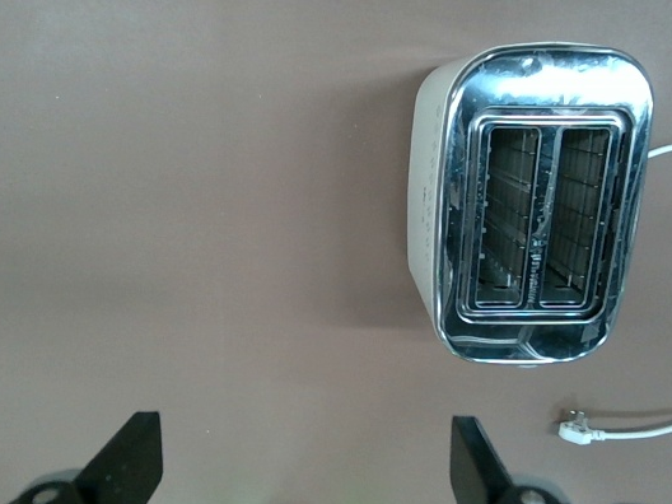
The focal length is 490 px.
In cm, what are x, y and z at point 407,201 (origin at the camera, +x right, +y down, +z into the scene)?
(7.9, -5.5, 54.1)

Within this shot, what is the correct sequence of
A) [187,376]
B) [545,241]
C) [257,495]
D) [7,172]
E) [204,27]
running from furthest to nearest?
[257,495] > [187,376] > [7,172] > [204,27] > [545,241]

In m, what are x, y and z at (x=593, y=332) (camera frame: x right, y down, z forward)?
(0.209, 0.066, 0.395)

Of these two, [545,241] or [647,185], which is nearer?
[545,241]

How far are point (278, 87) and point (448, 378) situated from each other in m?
0.40

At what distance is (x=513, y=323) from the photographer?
1.296ft

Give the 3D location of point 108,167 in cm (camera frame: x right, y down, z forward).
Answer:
(-24.4, -9.1, 53.0)

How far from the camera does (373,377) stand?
23.95 inches

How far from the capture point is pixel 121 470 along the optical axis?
123 millimetres

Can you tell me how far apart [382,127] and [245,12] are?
17.9 centimetres

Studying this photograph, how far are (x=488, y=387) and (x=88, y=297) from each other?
49.3 centimetres

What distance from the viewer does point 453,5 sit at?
1.595 feet

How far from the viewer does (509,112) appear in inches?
13.51

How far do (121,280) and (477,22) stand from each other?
0.48 metres

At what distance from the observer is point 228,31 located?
49.1 centimetres

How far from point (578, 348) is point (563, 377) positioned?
242 mm

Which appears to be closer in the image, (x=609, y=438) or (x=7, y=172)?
(x=7, y=172)

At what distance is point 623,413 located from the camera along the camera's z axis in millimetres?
626

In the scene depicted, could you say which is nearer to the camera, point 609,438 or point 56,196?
point 56,196

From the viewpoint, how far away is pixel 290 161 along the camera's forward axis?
0.53m

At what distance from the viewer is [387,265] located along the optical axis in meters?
0.56

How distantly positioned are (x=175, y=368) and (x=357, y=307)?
23.4cm

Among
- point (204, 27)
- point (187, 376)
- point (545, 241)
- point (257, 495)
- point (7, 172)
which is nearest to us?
point (545, 241)
